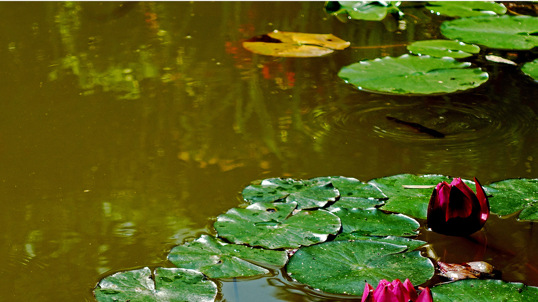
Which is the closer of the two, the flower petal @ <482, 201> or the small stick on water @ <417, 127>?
The flower petal
